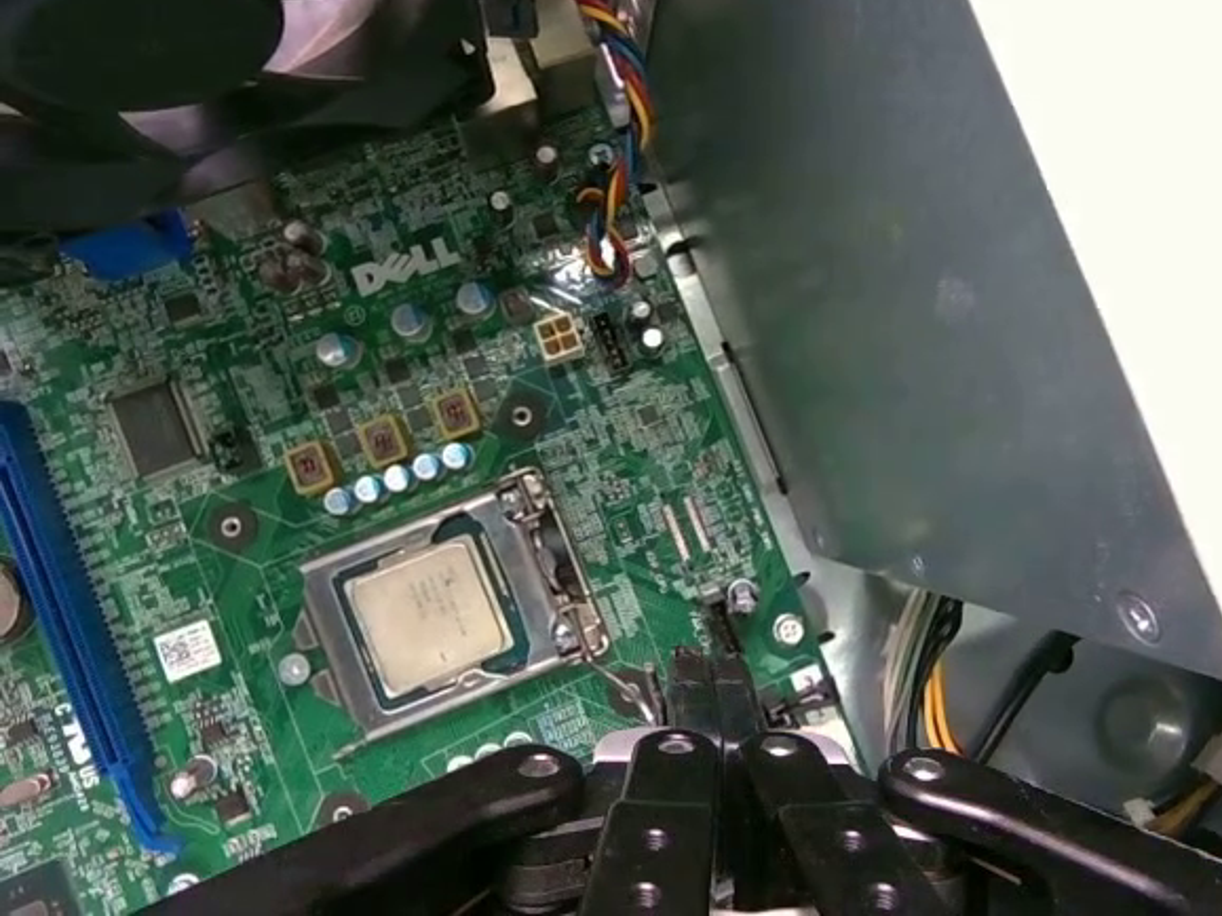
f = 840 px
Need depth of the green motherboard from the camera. 21 cm
